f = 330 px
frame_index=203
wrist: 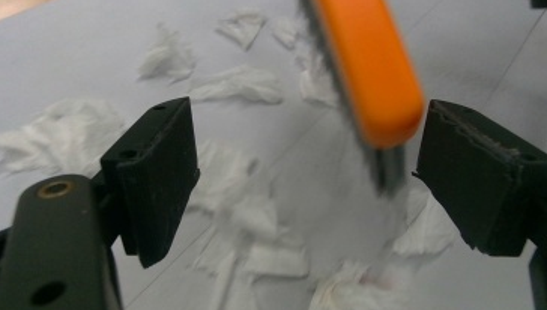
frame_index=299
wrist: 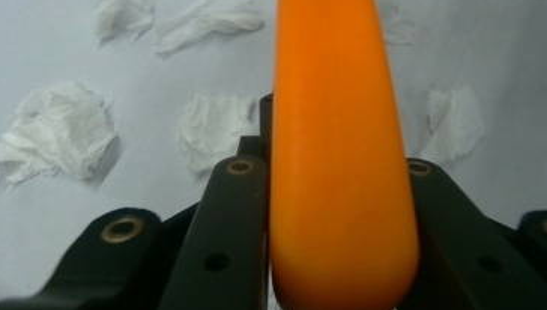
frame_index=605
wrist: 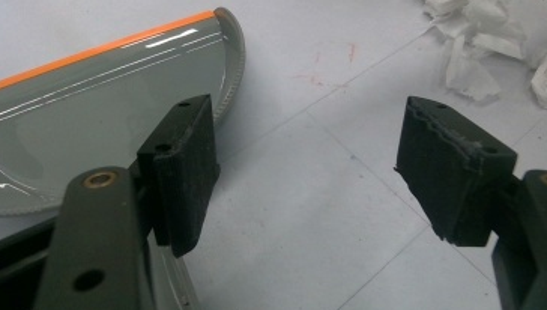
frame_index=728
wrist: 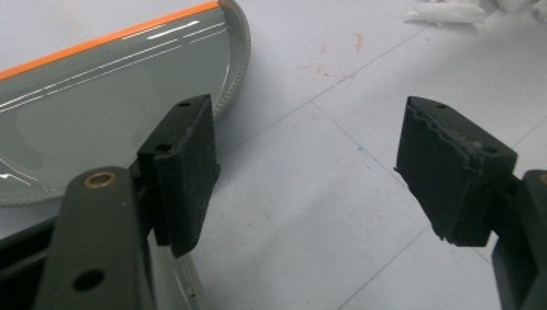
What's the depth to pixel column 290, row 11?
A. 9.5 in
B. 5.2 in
A
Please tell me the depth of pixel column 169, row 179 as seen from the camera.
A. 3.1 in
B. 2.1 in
A
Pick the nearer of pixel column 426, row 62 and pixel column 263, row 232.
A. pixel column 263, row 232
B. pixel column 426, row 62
A
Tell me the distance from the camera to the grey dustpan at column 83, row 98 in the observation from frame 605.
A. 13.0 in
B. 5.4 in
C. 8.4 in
C
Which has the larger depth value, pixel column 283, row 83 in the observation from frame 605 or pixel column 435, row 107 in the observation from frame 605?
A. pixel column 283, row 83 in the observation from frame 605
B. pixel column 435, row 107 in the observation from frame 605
A
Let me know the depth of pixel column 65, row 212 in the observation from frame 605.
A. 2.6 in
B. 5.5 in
A
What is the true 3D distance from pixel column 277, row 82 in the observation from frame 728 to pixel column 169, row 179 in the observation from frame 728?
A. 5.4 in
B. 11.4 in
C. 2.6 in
A
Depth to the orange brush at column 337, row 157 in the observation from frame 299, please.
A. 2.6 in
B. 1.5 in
A
